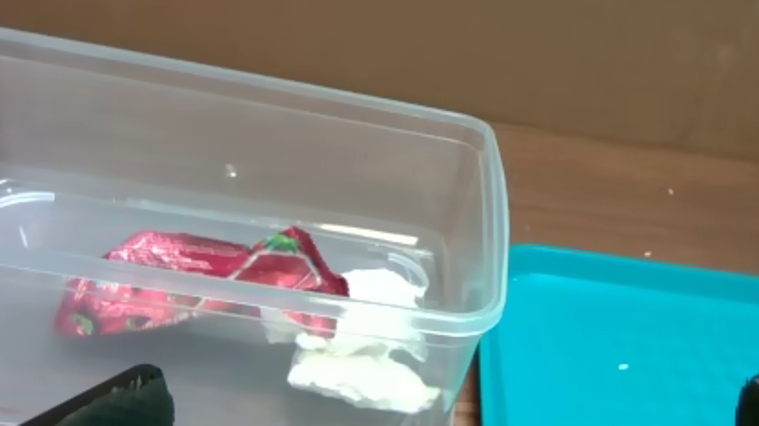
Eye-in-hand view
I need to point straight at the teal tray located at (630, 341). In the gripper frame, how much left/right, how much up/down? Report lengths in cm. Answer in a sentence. Aligning the claw with the teal tray located at (630, 341) in gripper coordinates takes 10.9 cm to the right and 17.4 cm down.
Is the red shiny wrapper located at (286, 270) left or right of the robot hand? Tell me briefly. Left, as far as I can tell.
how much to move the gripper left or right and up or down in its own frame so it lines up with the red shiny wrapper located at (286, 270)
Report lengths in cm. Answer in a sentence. You'd move 7.8 cm to the left and 8.1 cm down.
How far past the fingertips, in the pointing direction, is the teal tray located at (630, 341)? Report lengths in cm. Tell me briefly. Still 21.8 cm.
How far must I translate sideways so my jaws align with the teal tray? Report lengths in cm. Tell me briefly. Around 10.9 cm to the right.
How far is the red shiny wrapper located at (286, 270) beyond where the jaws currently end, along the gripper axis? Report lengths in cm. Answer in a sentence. That'd be 15.8 cm.
